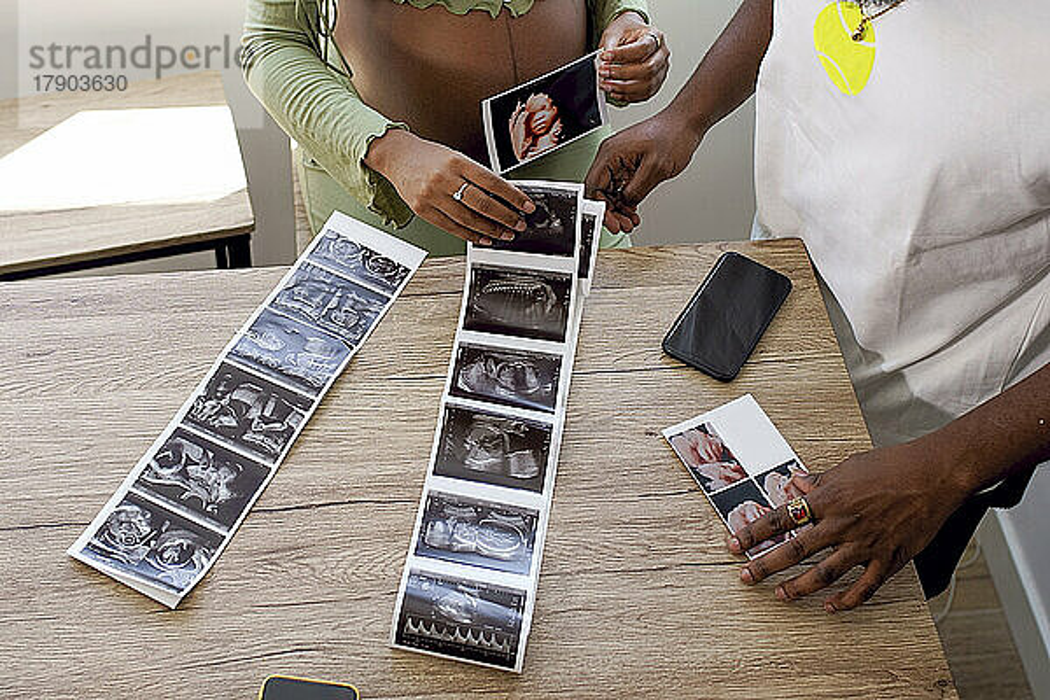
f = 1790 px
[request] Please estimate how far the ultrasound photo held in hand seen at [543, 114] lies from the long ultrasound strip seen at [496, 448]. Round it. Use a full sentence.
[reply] Going straight from the ultrasound photo held in hand seen at [543, 114] to the long ultrasound strip seen at [496, 448] covers 0.5 m.
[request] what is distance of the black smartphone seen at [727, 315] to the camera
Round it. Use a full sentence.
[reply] In camera coordinates, the black smartphone seen at [727, 315] has a depth of 1.8 m.
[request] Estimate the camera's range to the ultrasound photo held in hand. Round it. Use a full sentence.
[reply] The camera is separated from the ultrasound photo held in hand by 2.0 m.
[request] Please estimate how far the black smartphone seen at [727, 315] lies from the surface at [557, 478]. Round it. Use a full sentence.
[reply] In the real scene, the black smartphone seen at [727, 315] and the surface at [557, 478] are separated by 0.3 m, point to point.
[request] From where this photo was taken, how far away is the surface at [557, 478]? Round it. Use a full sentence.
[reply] In camera coordinates, the surface at [557, 478] has a depth of 1.7 m.
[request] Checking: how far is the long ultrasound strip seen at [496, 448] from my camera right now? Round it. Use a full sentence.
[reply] The depth of the long ultrasound strip seen at [496, 448] is 1.7 m.
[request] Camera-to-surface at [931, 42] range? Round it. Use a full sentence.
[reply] The camera is separated from the surface at [931, 42] by 1.7 m.
